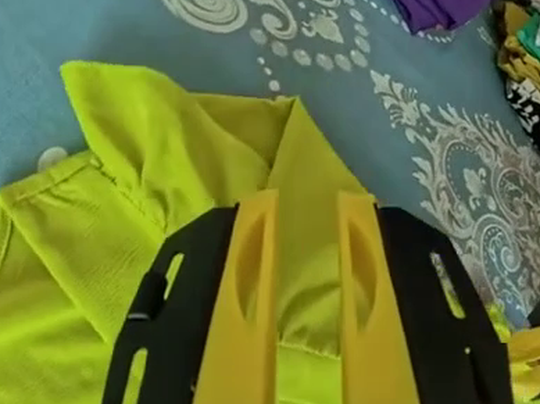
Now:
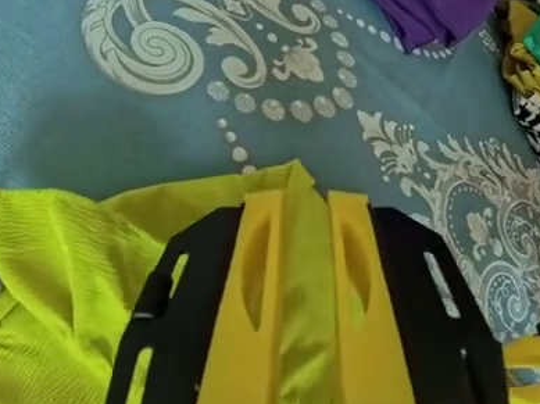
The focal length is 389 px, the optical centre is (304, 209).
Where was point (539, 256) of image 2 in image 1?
[530, 219]
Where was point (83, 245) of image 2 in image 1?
[161, 108]
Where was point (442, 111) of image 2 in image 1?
[442, 83]
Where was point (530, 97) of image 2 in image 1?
[522, 83]
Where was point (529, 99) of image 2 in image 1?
[521, 84]
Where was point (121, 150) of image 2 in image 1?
[180, 67]
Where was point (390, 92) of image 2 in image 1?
[398, 61]
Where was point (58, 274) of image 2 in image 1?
[135, 133]
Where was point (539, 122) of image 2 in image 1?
[529, 105]
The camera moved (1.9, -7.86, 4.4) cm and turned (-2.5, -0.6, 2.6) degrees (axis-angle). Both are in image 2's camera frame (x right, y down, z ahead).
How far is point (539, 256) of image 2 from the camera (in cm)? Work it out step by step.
In image 1: (530, 219)
Lens distortion: too large to triangulate
Estimated depth ≈ 43.1 cm
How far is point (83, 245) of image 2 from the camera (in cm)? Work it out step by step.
In image 1: (161, 108)
Lens distortion: too large to triangulate
Estimated depth ≈ 15.8 cm
